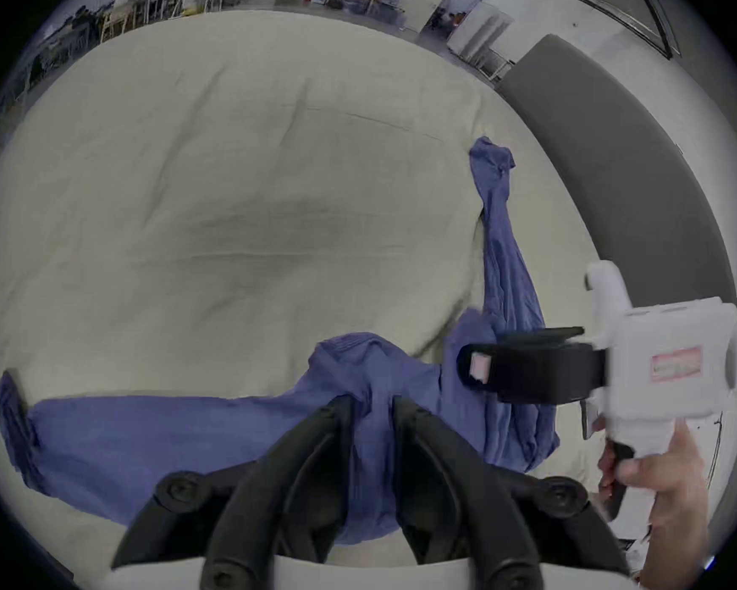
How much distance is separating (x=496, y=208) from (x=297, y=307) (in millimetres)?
290

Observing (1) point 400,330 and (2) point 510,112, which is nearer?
(1) point 400,330

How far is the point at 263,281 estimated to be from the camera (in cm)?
16.9

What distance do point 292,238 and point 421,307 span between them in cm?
12.8

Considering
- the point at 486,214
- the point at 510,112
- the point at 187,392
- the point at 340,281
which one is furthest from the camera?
the point at 510,112

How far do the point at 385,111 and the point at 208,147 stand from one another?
25.8cm

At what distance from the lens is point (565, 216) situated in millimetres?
503

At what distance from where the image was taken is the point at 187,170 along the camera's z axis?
0.165 metres

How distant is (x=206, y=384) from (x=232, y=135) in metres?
0.239

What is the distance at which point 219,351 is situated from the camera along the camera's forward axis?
14.3 centimetres

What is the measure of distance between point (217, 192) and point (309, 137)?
0.122m

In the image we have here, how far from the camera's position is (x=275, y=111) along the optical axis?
223mm

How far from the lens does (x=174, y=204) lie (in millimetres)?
154

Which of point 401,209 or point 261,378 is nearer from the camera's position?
point 261,378

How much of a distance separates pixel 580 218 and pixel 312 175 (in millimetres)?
886

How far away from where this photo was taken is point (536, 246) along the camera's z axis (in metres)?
0.351

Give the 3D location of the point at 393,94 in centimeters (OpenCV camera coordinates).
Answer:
(4.2, -36.1, 33.3)

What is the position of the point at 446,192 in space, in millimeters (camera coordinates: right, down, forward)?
(100, -133, 283)

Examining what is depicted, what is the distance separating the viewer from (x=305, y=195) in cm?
20.4

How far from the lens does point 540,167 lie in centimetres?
54.3

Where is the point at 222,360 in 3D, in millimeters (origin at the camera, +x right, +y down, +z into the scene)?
(-100, 44, 142)

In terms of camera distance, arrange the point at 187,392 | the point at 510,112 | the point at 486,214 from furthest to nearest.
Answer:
the point at 510,112 → the point at 486,214 → the point at 187,392

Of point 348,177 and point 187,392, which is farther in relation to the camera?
point 348,177
